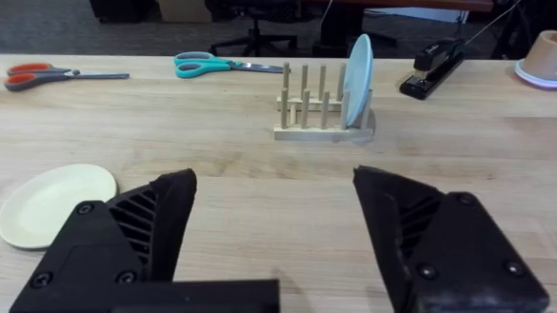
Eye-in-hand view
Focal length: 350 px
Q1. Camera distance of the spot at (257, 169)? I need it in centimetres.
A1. 41 cm

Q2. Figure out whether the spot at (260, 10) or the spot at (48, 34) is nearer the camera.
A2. the spot at (260, 10)

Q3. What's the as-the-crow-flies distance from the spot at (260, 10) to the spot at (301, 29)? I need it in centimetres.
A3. 92 cm

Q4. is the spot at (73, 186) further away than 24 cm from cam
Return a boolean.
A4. true

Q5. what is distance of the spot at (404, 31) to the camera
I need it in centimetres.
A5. 292 cm

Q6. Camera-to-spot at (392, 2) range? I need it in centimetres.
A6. 127 cm

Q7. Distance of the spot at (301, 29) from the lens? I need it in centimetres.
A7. 299 cm

